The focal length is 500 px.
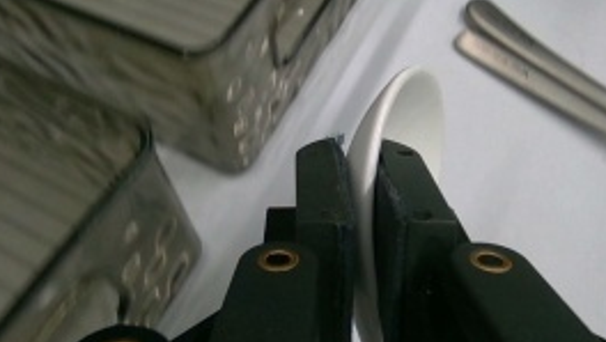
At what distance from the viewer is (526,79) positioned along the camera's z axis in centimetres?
22.3

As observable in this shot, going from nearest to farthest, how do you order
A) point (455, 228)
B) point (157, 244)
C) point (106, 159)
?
point (455, 228), point (157, 244), point (106, 159)

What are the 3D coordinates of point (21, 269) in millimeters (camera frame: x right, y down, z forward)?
(-107, 37, 192)

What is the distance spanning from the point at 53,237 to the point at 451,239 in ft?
0.562

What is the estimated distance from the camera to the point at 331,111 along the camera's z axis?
0.224 metres

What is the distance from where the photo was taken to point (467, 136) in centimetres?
21.5

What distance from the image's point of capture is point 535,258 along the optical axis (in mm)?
188

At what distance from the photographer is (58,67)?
0.638 ft

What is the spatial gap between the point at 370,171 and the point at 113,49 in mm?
102

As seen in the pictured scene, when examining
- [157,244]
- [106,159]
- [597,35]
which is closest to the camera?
[157,244]

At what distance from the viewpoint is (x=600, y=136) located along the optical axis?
212 mm

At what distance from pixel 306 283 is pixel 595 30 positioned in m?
0.240

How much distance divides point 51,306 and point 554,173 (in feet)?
0.613

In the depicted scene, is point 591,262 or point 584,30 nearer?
point 591,262

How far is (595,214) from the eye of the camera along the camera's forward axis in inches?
7.67

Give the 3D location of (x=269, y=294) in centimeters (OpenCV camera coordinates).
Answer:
(-0.4, 1.6, 6.5)

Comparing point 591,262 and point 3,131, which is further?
point 3,131

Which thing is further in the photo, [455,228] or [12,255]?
[12,255]

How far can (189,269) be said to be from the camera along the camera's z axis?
18.8 cm

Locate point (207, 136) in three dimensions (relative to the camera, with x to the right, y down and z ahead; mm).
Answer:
(-35, -13, 185)

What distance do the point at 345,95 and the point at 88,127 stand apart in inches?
4.57

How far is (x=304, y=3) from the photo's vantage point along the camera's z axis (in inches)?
7.57

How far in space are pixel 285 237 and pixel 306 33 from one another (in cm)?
13.5
